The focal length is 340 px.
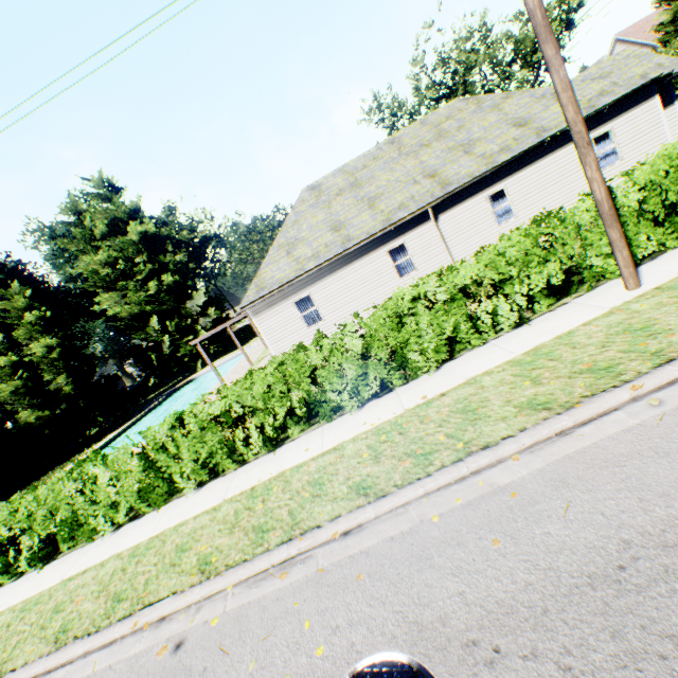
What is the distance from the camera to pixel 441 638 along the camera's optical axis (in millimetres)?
2771

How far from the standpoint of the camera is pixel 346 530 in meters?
4.39

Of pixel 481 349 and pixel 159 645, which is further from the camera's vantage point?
pixel 481 349

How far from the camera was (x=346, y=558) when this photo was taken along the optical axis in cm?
400

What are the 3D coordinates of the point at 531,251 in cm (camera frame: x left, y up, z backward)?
(-385, 175, -679)

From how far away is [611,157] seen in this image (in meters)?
15.3

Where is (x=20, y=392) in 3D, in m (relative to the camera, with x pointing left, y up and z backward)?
(27.00, -4.54, -28.75)

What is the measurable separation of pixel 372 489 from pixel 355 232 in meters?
13.3

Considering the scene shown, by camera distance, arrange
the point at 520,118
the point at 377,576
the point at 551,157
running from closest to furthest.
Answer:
the point at 377,576, the point at 551,157, the point at 520,118

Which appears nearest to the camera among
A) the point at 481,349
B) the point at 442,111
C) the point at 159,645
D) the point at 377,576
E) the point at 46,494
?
the point at 377,576

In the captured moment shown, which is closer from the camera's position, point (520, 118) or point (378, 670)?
point (378, 670)

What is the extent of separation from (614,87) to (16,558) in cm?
2664

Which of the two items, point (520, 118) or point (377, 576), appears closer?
point (377, 576)

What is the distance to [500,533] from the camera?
10.9 feet

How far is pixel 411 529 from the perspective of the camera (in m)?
3.93

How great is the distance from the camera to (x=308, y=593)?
3826 mm

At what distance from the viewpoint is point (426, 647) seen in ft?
9.07

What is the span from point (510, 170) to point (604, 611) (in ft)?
55.1

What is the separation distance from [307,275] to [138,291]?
3188cm

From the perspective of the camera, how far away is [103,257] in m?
37.1

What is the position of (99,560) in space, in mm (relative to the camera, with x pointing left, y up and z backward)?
(4988, -4614, -7047)

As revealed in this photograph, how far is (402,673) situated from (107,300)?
149 feet

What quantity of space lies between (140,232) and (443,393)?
41.6 meters
